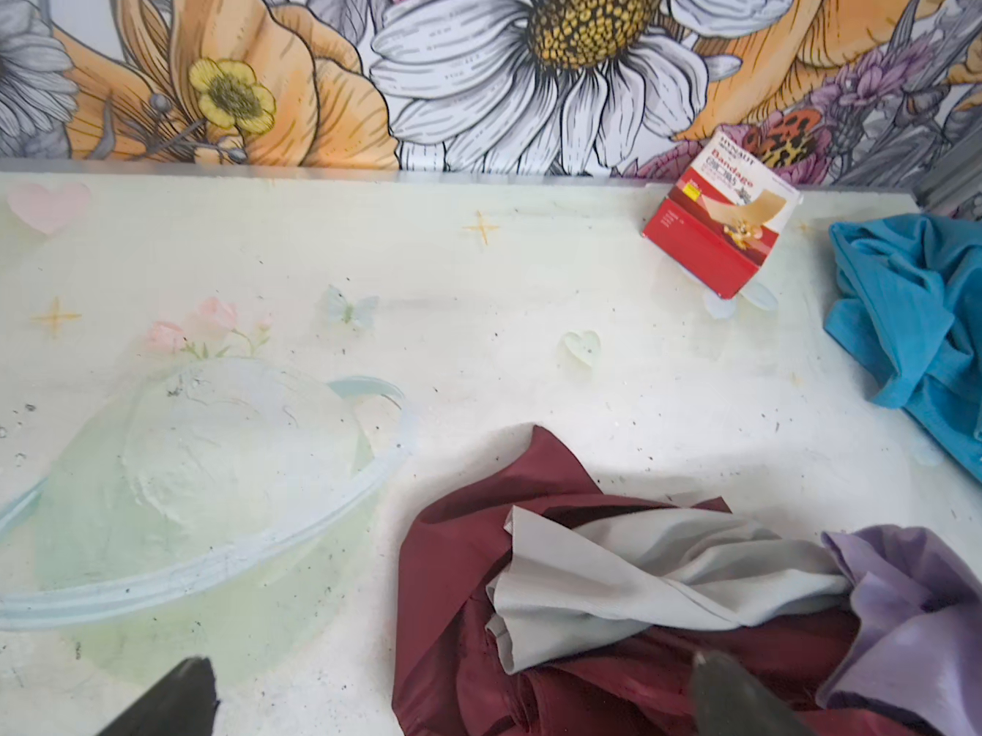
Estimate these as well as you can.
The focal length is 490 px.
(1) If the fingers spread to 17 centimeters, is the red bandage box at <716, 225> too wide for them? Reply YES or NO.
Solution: NO
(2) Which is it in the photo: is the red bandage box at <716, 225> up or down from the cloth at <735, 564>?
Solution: Up
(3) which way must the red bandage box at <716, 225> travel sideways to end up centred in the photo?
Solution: Left
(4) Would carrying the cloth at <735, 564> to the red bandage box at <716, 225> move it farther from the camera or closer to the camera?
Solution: Farther
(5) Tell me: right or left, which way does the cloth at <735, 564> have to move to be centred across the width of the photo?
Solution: Left
